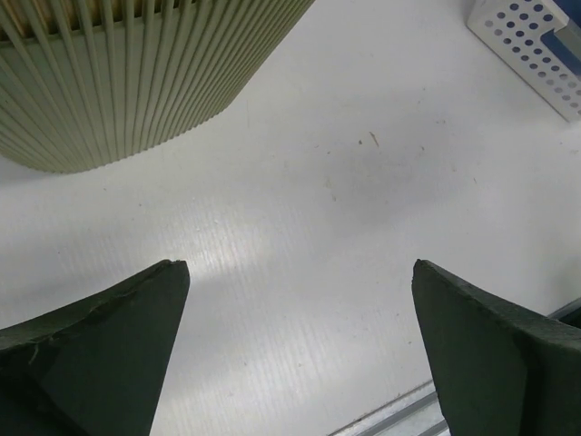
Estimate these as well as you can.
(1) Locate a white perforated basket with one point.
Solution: (536,64)
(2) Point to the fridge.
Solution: Not in frame
